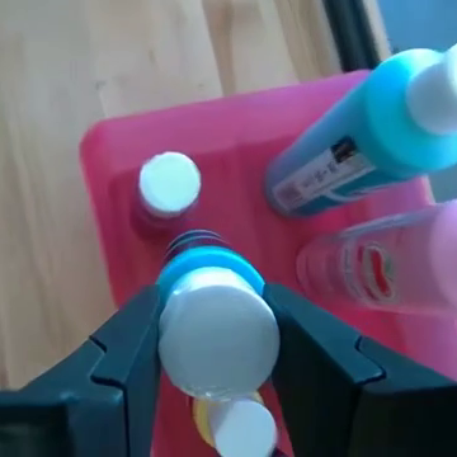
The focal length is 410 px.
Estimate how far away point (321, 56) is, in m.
0.311
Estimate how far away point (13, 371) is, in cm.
25.5
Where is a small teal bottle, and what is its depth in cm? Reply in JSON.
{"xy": [400, 131], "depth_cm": 15.5}
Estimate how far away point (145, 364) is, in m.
0.070
